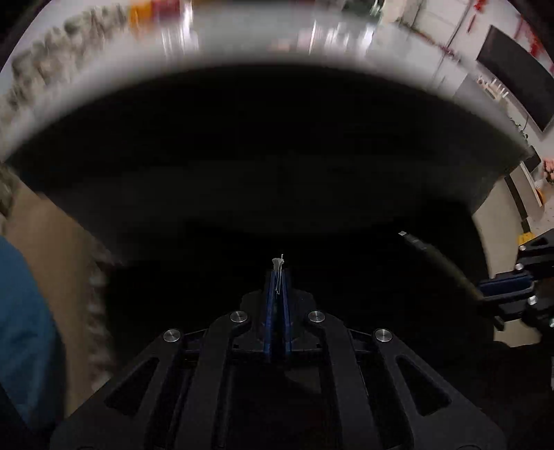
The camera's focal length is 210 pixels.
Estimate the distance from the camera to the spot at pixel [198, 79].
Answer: roughly 7.2 cm
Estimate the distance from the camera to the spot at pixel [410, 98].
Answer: roughly 8.7 cm
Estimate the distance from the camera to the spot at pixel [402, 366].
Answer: roughly 5.2 cm
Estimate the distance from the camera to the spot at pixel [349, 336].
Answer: roughly 6.6 cm
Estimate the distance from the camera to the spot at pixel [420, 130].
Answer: roughly 10.7 cm
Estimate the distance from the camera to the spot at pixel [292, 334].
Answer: roughly 7.3 cm
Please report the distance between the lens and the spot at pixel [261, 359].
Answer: roughly 6.5 cm
